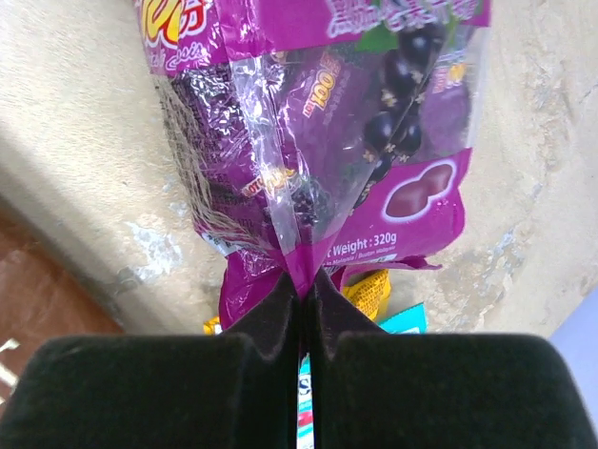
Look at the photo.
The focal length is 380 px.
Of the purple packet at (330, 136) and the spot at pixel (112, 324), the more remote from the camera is the spot at pixel (112, 324).
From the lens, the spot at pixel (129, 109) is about 16 cm away.
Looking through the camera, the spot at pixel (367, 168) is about 12 cm away.
